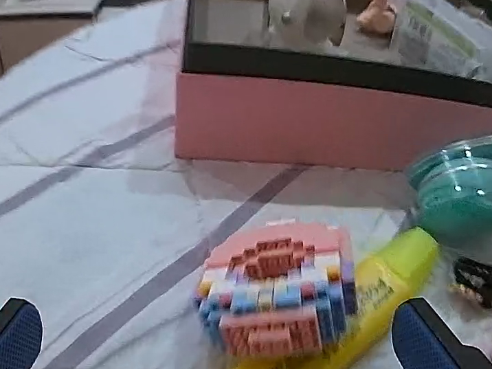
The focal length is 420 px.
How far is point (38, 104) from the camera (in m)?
0.22
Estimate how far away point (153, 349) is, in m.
0.13
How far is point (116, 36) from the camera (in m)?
0.28
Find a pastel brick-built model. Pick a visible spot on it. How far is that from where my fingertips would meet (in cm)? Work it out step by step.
Where the fingertips would meet: pixel (212, 290), depth ≈ 13.1 cm
Pastel brick-built model: pixel (275, 290), depth ≈ 11.7 cm
Forward = object depth − fingertip depth = 11.7 − 13.1 = -1.4 cm
Right of the fingertips ≈ 1.8 cm
Down from the fingertips ≈ -0.3 cm
Straight-line distance = √(forward² + right² + down²) = √((-1.4)² + 1.8² + (-0.3)²) = 2.3 cm
